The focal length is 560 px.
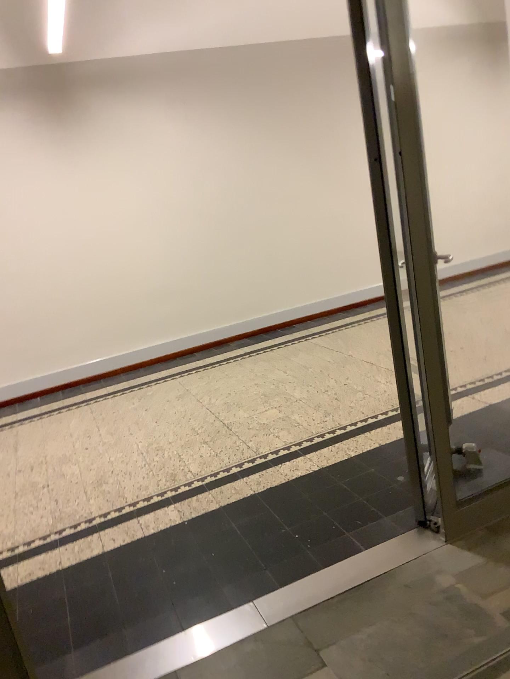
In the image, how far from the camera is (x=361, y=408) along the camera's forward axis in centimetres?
380

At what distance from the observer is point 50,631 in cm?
223

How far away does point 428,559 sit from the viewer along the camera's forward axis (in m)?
2.21

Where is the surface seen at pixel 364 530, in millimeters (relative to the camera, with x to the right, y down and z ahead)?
(483, 872, 2477)

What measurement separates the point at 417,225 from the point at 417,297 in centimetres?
26

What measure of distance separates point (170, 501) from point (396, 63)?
2369 millimetres

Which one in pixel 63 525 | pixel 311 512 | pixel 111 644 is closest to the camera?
pixel 111 644

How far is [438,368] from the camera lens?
7.39 ft

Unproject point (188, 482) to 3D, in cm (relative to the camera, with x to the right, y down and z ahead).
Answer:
(-37, 87, 324)

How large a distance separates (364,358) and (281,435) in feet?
4.70

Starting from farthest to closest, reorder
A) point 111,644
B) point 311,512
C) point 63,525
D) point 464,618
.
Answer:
point 63,525 → point 311,512 → point 111,644 → point 464,618

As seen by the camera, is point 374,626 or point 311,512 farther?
point 311,512

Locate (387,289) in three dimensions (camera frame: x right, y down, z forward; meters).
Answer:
(0.52, -0.17, 2.20)

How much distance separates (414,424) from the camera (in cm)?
245

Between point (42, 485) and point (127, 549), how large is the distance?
3.86 feet

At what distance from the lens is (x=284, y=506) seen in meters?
2.80

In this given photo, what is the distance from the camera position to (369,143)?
6.86 feet

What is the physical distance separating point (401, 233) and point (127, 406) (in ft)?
11.0

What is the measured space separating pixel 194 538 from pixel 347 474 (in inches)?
34.1

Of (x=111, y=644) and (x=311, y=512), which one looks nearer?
(x=111, y=644)

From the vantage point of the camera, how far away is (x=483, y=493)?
253 cm

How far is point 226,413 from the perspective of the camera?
4.17 metres
